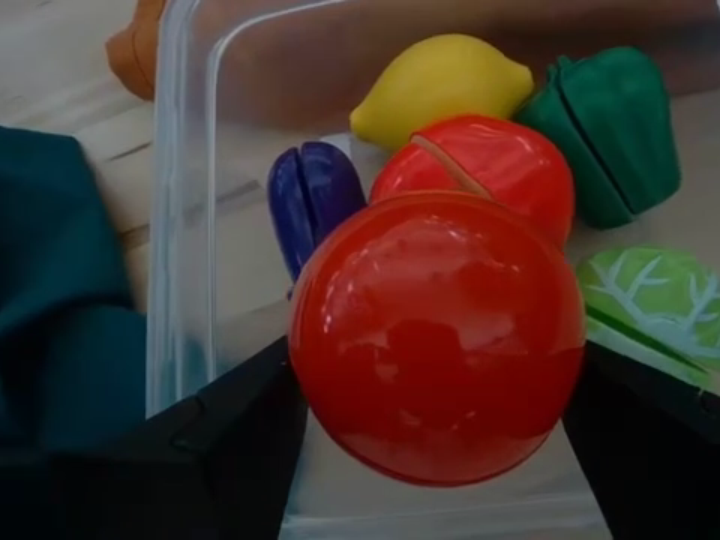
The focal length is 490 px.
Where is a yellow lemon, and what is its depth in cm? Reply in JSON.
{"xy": [440, 86], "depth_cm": 15.4}
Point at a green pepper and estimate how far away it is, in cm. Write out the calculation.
Position in the image: (609, 128)
Edges: (561, 57), (660, 202)
Span in the image = √((660 - 561)² + (202 - 57)²) = 176 px
Real span ≈ 5.5 cm
Depth = focal length × real span / span in the image = 490 × 5.5 / 176 = 15.3 cm
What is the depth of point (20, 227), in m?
0.187
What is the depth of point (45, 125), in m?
0.226
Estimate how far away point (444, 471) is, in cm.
7.7
